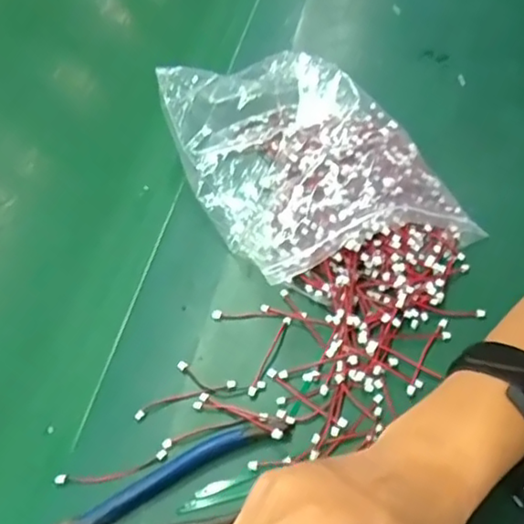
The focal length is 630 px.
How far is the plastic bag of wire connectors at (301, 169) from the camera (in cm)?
45.3
